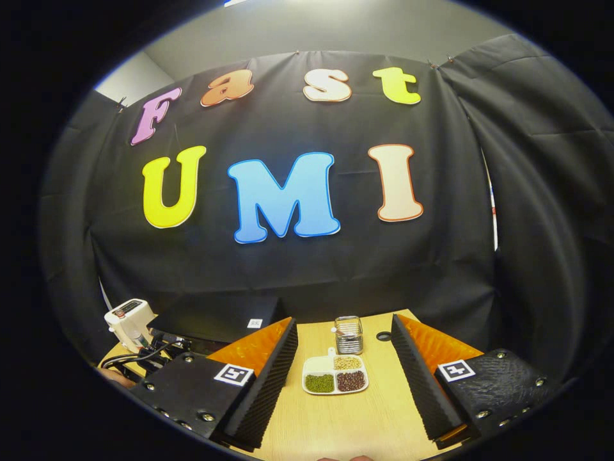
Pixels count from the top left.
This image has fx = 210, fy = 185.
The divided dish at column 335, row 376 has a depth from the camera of 374 millimeters.
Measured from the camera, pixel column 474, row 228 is 606 millimeters away.
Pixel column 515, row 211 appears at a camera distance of 455 millimeters.
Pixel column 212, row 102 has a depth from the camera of 618 millimeters.
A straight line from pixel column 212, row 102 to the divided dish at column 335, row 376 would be 1121 millimeters long.
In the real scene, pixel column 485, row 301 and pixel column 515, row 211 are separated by 463 millimeters, point to point.
